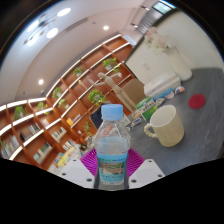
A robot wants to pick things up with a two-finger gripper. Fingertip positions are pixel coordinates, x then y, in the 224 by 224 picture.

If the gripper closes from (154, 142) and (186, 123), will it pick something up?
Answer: No

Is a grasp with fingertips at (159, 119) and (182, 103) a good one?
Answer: No

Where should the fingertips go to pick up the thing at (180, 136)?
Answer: [[152, 131], [180, 114]]

